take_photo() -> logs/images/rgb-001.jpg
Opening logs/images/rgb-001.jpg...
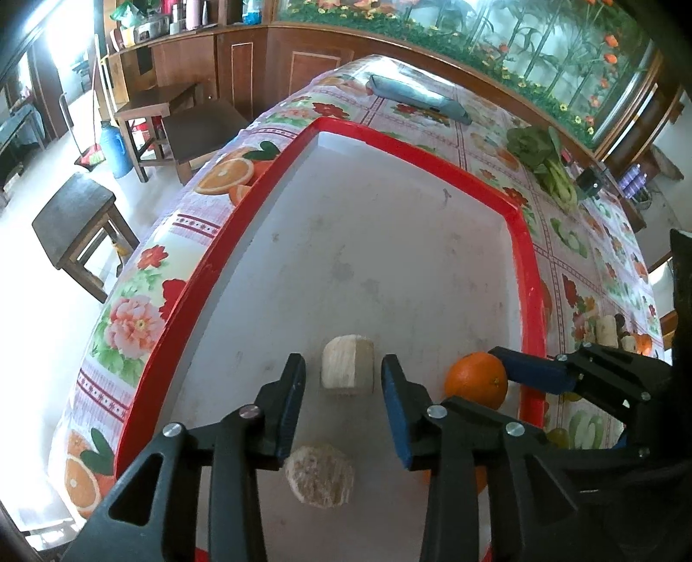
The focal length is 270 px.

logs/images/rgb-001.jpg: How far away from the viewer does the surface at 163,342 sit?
93 mm.

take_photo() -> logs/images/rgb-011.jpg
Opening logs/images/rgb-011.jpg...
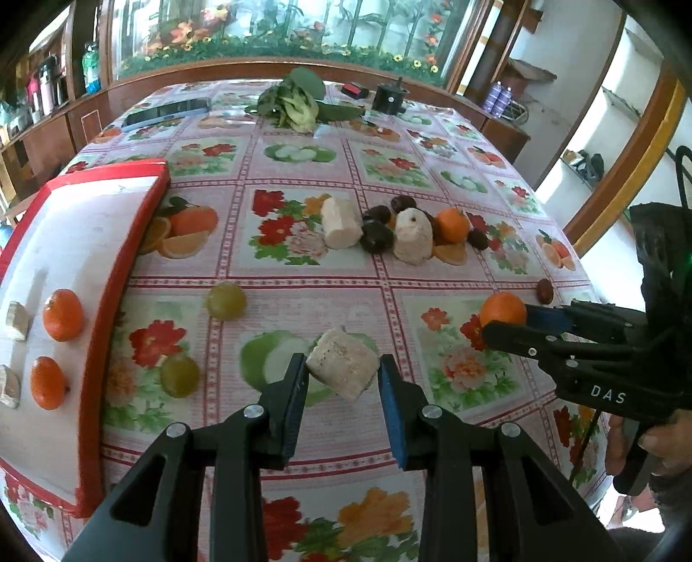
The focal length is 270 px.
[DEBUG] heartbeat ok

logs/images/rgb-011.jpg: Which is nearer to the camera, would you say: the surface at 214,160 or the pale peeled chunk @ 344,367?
The pale peeled chunk @ 344,367.

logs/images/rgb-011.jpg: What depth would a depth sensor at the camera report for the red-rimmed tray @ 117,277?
126 mm.

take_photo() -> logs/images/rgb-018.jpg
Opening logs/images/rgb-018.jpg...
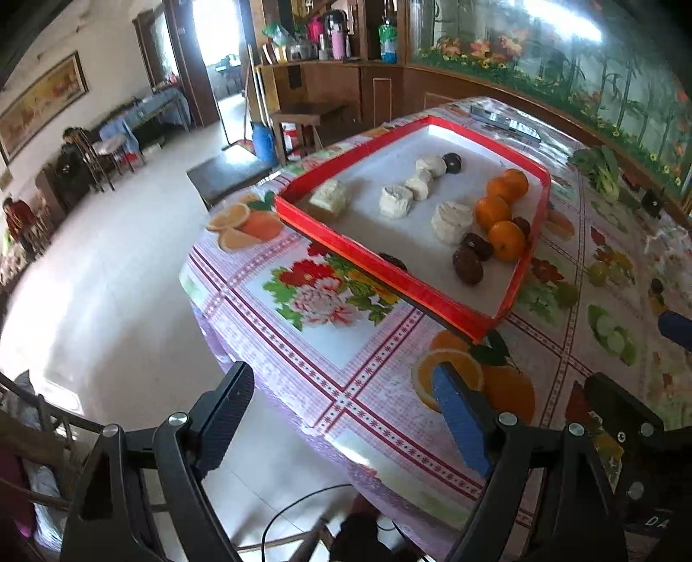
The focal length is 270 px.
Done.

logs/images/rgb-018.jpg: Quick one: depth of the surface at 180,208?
1542 mm.

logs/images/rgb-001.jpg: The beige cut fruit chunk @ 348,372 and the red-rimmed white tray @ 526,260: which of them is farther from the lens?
The red-rimmed white tray.

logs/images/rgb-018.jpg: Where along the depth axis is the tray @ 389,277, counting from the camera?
167 mm.

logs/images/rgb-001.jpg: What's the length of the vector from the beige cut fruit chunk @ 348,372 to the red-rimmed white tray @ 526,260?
168 mm.

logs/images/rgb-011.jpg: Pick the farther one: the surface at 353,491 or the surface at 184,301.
The surface at 184,301.

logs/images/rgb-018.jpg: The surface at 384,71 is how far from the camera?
1047 mm.

